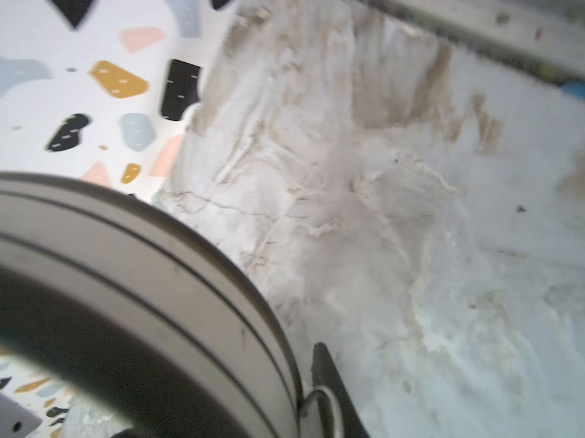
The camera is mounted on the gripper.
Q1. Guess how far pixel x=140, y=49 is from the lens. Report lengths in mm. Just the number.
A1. 206

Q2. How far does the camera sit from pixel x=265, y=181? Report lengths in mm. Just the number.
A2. 177

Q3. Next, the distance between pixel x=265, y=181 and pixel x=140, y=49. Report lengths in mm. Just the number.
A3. 157

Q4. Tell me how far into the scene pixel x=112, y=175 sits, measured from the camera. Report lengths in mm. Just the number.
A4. 261

